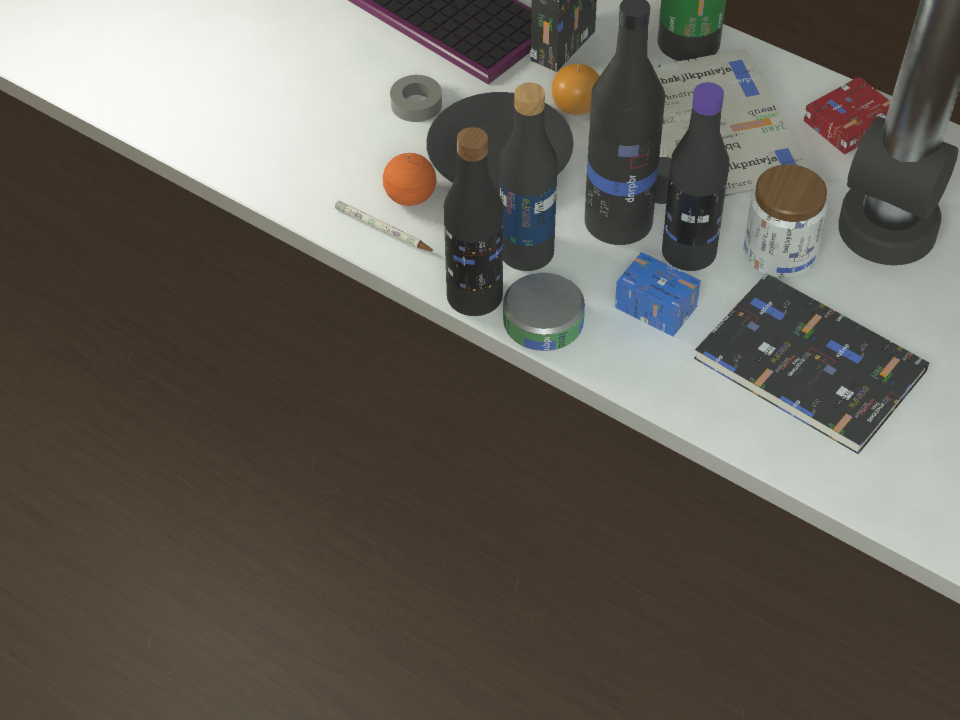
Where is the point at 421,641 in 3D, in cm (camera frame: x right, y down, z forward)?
(-7.7, 36.9, 232.7)

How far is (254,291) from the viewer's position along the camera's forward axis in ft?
8.90

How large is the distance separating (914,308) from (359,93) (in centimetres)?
69.1

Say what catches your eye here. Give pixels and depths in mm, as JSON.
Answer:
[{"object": "book", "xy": [812, 362], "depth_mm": 1817}, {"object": "bottle", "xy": [528, 184], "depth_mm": 1816}]

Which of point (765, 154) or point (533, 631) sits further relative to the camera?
point (533, 631)

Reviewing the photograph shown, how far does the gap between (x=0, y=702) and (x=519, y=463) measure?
2.516ft

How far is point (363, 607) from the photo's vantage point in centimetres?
236.0

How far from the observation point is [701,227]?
6.117ft

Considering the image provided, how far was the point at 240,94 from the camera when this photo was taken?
2099mm

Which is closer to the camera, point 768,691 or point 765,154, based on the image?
point 765,154

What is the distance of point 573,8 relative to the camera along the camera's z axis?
2.08 m

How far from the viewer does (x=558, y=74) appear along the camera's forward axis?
2046mm

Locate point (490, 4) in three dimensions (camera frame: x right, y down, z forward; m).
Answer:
(0.013, -0.436, 2.176)

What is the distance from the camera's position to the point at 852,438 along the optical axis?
1.76 meters

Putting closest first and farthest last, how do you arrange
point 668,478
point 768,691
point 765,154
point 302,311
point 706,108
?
point 706,108
point 765,154
point 768,691
point 668,478
point 302,311

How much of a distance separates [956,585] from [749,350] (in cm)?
32.1

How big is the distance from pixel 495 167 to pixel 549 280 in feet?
0.69

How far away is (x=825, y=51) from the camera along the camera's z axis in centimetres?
304.8
